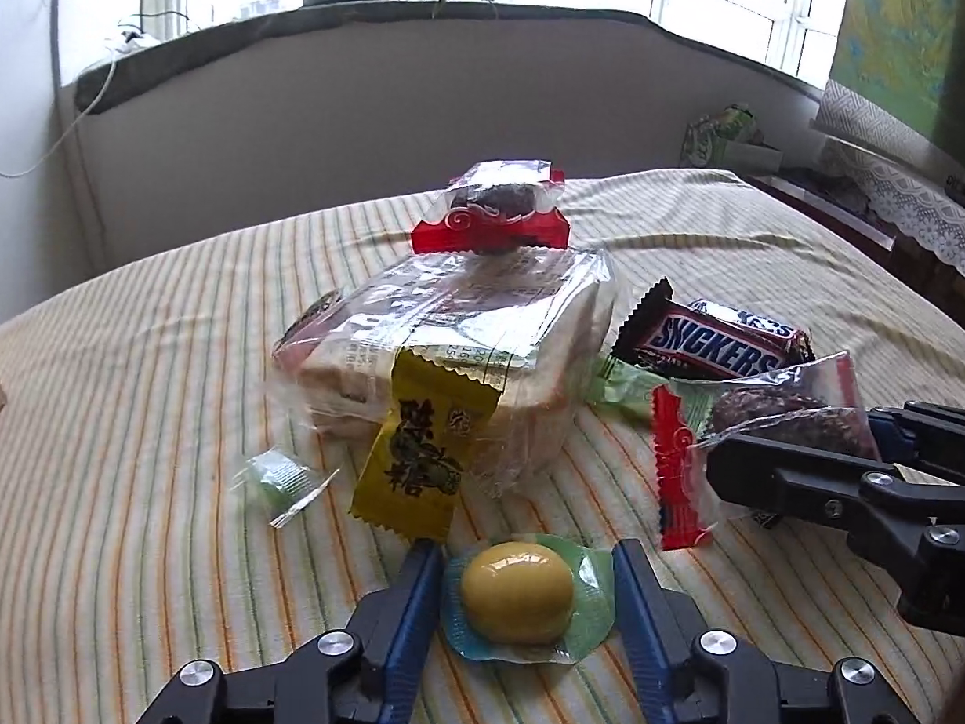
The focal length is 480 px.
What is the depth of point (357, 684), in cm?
7.1
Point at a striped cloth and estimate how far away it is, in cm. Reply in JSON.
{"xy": [145, 454], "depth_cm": 13.7}
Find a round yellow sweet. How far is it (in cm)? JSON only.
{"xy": [517, 605], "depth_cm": 10.4}
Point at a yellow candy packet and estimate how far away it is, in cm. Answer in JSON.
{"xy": [419, 454], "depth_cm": 11.9}
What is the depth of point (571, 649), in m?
0.110
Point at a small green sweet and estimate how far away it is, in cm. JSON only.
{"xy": [278, 478], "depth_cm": 12.3}
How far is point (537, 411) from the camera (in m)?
0.130
